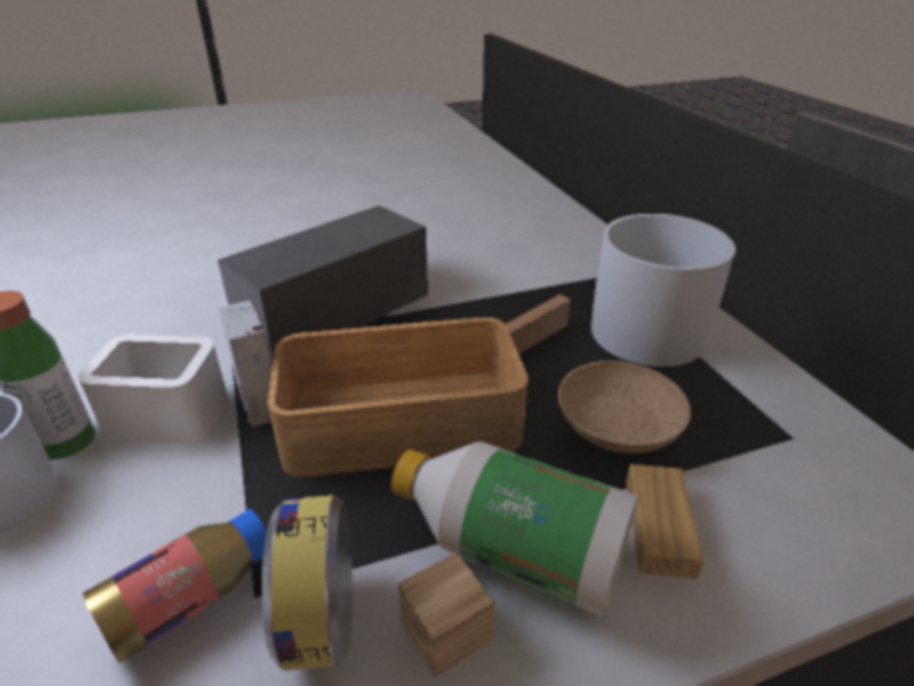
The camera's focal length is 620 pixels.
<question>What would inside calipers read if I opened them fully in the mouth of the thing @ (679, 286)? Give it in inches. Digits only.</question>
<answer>4.1</answer>
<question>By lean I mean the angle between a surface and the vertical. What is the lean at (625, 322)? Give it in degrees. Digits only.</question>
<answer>1</answer>
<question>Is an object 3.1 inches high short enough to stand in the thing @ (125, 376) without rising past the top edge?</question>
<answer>No.</answer>
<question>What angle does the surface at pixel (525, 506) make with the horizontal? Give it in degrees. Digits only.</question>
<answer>28</answer>
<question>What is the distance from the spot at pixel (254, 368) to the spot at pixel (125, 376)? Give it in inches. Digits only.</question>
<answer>4.8</answer>
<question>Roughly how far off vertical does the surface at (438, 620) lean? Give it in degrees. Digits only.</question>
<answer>89</answer>
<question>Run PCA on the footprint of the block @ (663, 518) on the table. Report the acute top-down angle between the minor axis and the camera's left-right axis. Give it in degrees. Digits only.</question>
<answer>7</answer>
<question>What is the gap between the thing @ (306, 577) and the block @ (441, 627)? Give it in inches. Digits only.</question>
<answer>1.1</answer>
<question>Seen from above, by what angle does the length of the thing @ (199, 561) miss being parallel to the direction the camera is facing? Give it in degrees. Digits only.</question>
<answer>47</answer>
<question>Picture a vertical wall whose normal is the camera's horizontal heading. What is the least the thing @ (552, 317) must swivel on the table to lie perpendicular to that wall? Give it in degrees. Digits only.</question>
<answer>47</answer>
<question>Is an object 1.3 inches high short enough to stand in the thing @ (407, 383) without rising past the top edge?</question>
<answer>Yes.</answer>
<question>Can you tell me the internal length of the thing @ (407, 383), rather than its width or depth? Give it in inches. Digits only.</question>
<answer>6.9</answer>
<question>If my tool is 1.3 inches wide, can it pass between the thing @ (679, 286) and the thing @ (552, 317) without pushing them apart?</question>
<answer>No.</answer>
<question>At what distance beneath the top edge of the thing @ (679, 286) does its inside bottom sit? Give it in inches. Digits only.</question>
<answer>3.7</answer>
